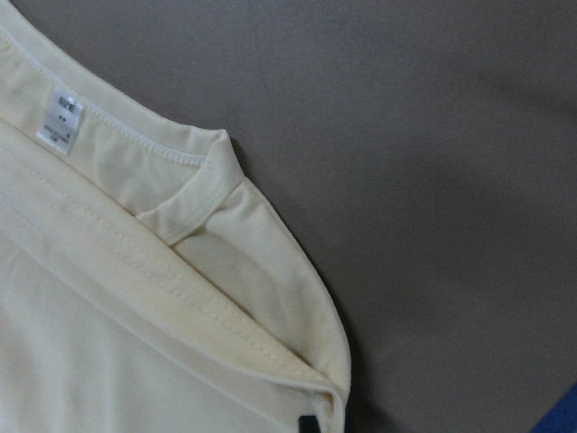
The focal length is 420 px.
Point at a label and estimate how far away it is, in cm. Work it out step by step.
Position in the image: (59, 130)
Edges: (51, 146), (71, 97)
Apparent size = sqrt((71 - 51)**2 + (146 - 97)**2) = 53 px
Physical size ~ 2.8 cm
Depth = focal length * physical size / apparent size = 420 * 2.8 / 53 = 22.2 cm
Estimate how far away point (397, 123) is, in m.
0.164
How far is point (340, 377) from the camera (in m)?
0.168
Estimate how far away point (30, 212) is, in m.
0.218
